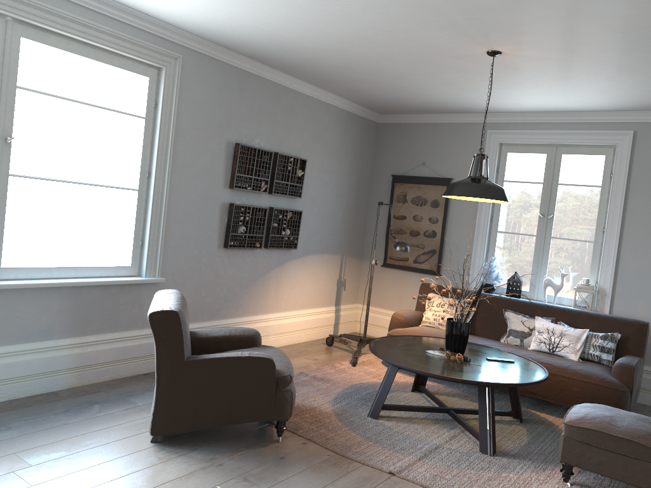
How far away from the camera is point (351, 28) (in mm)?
3931

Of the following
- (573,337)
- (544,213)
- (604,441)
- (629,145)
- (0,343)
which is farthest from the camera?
(544,213)

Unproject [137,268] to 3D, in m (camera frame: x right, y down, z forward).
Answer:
(-1.49, 0.22, 4.46)

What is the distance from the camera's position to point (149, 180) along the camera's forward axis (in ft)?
14.6

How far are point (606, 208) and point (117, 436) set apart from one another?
485 centimetres

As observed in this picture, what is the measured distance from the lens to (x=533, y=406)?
15.6 ft

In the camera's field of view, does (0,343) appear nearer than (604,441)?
No

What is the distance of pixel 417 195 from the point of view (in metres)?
6.69

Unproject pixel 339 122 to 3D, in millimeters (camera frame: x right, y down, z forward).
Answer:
(155, -1339, 6390)

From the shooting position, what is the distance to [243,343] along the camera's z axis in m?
3.96

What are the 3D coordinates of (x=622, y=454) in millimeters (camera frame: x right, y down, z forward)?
(1628, 1173, 3094)

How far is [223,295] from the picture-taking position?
5215mm

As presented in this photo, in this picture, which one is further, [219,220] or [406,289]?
[406,289]

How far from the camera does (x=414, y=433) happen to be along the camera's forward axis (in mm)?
3857

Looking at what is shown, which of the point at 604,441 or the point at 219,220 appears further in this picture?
the point at 219,220

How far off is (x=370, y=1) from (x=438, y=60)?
120 cm

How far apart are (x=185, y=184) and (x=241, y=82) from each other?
1107mm

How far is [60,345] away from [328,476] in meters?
2.12

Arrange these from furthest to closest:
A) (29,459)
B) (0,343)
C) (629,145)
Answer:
(629,145), (0,343), (29,459)

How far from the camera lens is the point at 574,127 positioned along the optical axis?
5744 millimetres

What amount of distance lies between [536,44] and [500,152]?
2.49m

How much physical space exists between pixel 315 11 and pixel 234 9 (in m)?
0.57

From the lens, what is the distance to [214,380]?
3292mm
